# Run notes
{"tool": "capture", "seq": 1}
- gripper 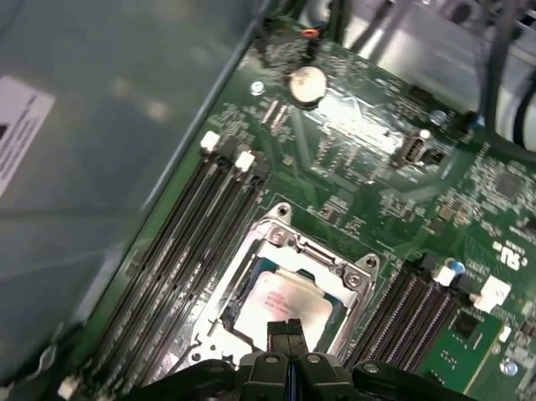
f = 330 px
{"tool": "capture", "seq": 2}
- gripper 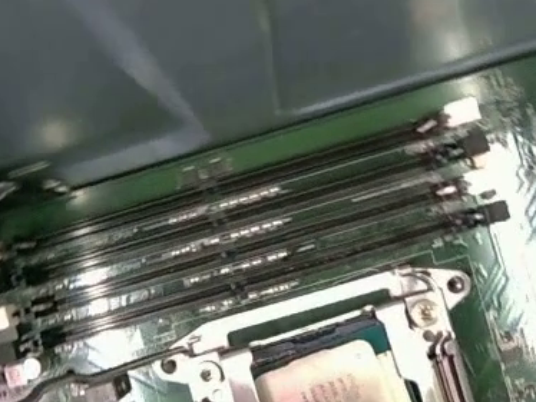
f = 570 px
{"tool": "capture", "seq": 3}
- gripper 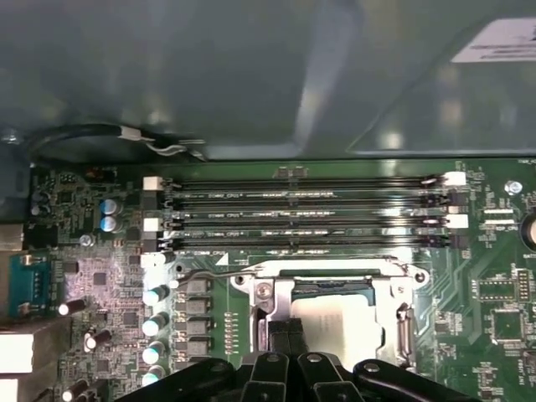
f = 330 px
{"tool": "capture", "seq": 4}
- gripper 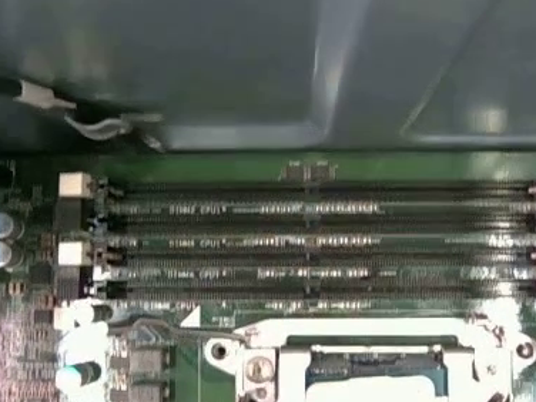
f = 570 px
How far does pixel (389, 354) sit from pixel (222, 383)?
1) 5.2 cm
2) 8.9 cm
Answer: 1
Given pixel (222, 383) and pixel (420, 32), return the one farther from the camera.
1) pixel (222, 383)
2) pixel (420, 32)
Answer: 1
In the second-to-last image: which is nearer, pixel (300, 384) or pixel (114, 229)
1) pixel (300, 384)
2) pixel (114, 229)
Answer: 1
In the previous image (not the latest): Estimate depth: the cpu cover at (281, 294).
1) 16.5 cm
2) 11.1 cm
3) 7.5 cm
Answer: 1
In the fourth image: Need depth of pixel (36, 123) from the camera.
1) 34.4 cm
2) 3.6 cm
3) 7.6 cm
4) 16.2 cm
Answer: 4
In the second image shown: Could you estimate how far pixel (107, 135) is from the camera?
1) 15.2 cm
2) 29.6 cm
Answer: 1
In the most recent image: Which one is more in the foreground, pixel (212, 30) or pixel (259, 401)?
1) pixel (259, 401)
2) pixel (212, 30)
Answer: 2
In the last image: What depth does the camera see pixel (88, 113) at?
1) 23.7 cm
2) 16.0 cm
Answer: 2
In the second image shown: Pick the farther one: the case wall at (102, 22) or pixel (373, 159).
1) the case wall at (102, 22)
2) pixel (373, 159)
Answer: 2
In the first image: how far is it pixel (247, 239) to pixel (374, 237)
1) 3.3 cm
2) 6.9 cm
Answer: 2
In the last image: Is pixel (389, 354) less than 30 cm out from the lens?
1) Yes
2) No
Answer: 1
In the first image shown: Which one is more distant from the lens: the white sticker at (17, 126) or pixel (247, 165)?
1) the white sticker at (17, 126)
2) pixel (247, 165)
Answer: 2
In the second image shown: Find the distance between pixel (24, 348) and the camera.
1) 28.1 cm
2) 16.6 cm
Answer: 2
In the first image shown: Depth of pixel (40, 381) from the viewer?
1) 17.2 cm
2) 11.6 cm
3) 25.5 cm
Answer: 1
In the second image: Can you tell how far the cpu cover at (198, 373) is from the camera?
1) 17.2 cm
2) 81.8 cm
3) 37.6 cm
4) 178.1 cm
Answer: 1
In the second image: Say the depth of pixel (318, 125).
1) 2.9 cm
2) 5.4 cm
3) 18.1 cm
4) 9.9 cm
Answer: 3
